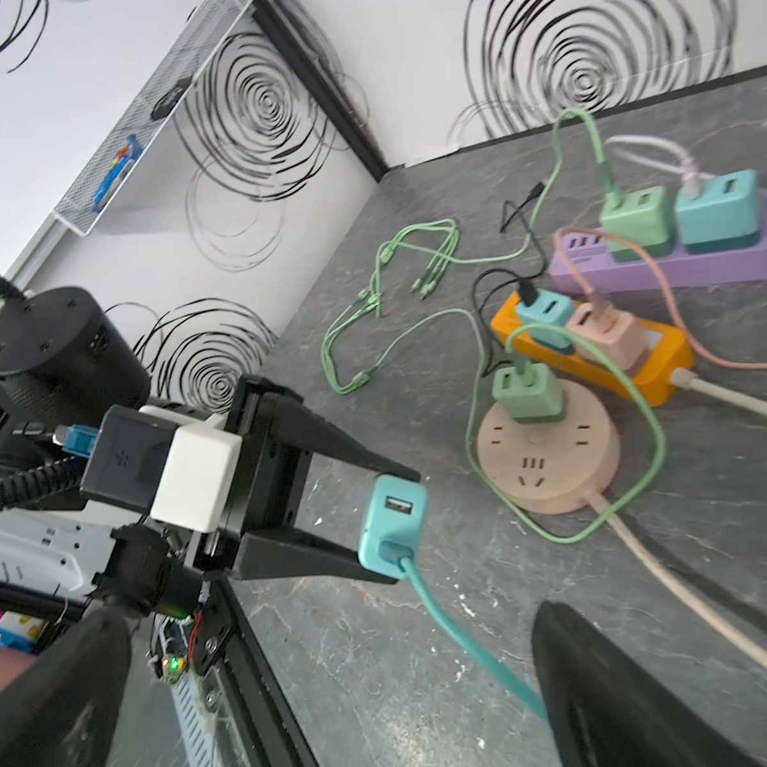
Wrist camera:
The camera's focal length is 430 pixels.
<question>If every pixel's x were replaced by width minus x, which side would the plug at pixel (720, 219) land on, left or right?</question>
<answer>Left.</answer>
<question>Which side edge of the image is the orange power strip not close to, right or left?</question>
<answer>Left.</answer>
